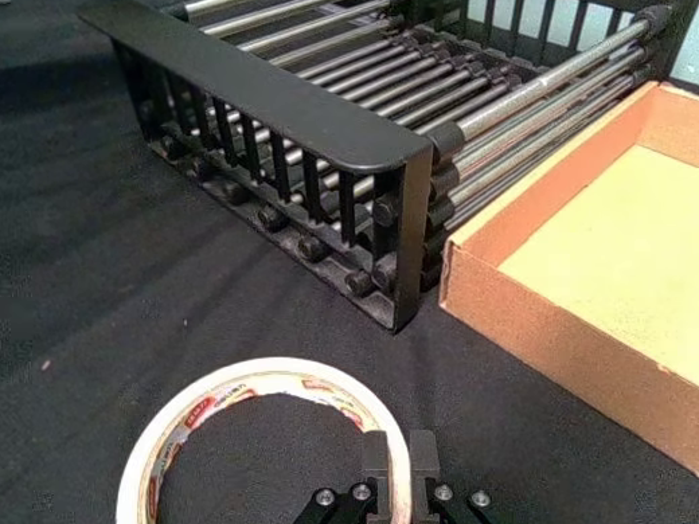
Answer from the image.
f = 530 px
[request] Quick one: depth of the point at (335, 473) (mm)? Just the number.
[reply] 179
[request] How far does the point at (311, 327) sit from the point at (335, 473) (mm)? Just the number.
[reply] 67
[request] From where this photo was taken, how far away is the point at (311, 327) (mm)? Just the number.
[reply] 228
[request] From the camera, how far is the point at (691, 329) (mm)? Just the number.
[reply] 216
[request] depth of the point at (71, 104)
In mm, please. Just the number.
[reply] 392
